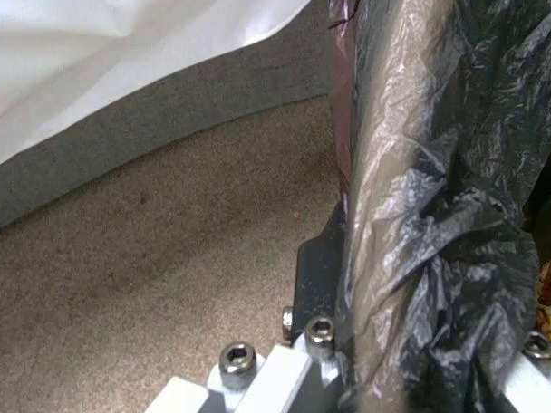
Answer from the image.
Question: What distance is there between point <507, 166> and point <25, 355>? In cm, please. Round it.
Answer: 50

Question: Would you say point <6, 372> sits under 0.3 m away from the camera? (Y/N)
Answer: N

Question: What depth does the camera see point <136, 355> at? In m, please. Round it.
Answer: 0.46

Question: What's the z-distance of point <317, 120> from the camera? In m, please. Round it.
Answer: 0.53

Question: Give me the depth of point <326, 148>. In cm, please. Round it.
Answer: 52

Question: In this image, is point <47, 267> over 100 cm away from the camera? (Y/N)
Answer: N

